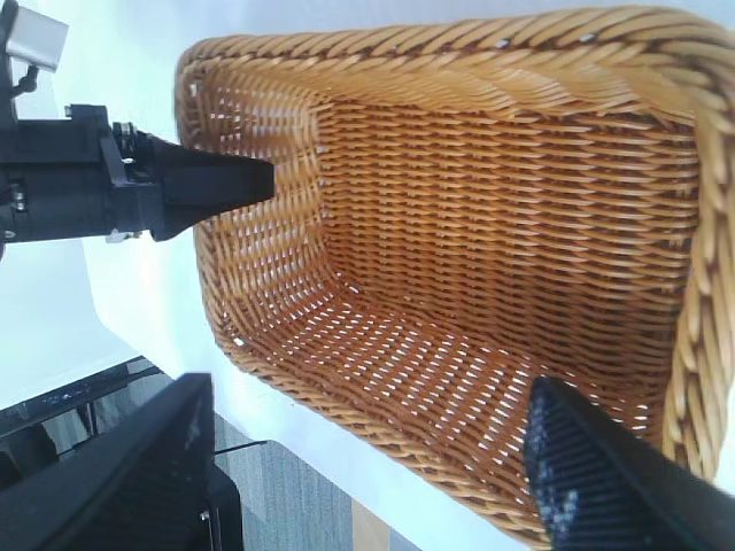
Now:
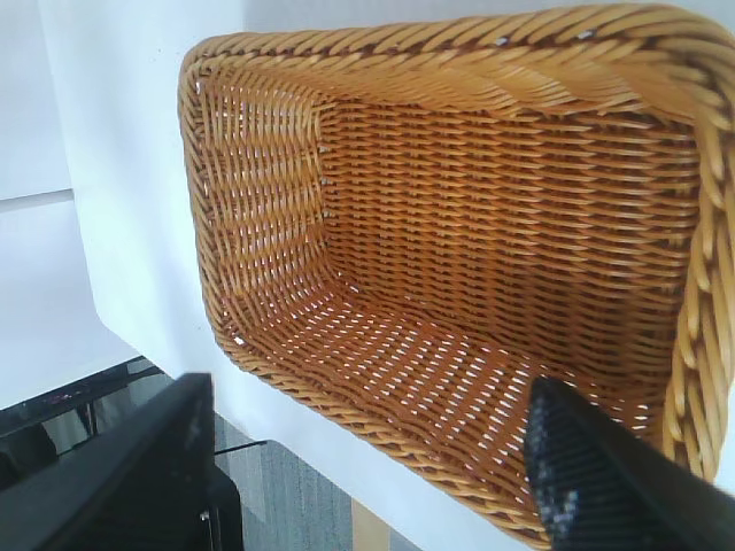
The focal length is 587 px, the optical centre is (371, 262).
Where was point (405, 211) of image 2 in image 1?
[404, 212]
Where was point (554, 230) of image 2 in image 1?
[554, 230]
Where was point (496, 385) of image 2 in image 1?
[496, 385]
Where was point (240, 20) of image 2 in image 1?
[236, 21]
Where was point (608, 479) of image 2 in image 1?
on the gripper
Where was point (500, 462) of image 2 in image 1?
[500, 462]
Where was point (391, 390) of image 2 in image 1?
[391, 391]
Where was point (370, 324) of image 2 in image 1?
[370, 324]
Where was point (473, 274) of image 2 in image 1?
[473, 275]
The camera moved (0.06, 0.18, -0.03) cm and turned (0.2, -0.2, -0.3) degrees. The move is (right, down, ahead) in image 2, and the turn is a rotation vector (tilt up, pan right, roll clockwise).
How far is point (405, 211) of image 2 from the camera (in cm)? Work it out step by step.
Same point in image 1: (404, 212)
Lens distortion: small
With the camera's turn undone = (404, 212) rotated by (-0.2, 0.2, 0.3) degrees = (406, 214)
Shift in y = 214 - 211 = 3 px, too small to triangulate
Depth by eye ~ 33.4 cm
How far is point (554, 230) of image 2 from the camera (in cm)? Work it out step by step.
Same point in image 1: (554, 230)
Lens distortion: small
With the camera's turn undone = (554, 230) rotated by (-0.2, 0.2, 0.3) degrees = (556, 233)
Shift in y = 233 - 230 = 3 px, too small to triangulate
Depth by eye ~ 27.3 cm
